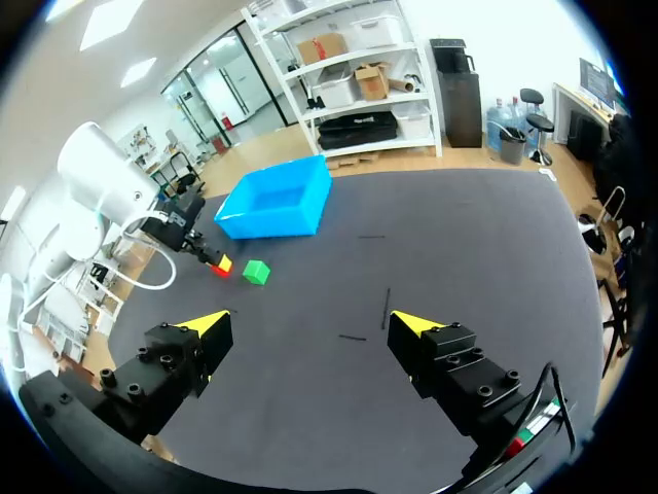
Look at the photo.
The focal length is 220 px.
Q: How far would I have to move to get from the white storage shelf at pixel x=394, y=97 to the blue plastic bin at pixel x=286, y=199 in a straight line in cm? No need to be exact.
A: Just about 136 cm.
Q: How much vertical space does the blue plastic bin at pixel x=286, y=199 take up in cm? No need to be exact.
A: Its top is 7 cm up.
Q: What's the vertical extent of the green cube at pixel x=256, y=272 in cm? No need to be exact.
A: I'd say 3 cm.
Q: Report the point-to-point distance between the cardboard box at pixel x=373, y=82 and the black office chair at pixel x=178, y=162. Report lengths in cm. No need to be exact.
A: Around 365 cm, point to point.
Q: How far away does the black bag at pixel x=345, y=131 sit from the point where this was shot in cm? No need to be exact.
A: Close to 174 cm.
